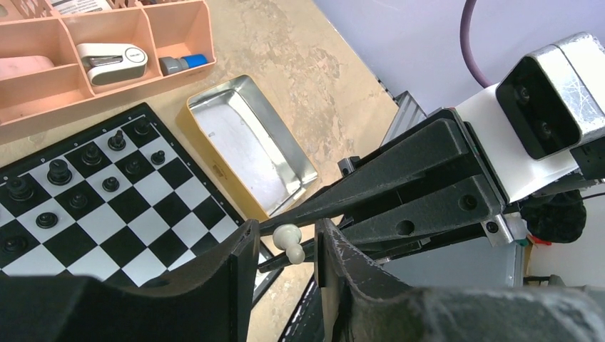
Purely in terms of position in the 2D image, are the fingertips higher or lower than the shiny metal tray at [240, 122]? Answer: lower
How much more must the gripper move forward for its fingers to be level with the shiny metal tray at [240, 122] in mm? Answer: 289 millimetres
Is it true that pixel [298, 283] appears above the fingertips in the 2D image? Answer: no
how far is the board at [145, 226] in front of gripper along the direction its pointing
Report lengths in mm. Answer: 104 millimetres
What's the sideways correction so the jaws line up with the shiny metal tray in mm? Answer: 92 millimetres to the left
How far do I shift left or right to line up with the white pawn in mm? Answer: 3 millimetres to the left
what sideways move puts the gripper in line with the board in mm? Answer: 171 millimetres to the left
